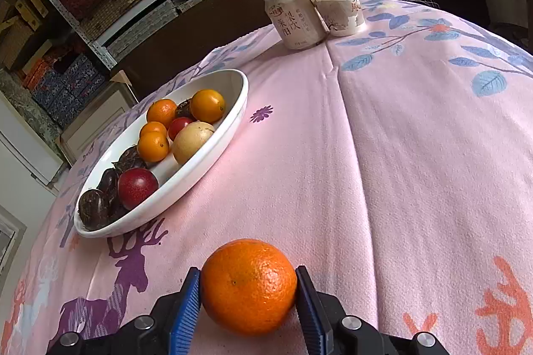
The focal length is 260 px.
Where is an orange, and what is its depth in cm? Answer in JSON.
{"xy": [248, 279], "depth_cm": 9.9}
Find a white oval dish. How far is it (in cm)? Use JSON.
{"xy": [175, 181], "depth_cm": 17.9}
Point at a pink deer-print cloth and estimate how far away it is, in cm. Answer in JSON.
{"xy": [410, 157], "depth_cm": 12.8}
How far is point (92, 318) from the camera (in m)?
0.193
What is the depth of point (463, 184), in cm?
10.0
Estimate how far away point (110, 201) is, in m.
0.234
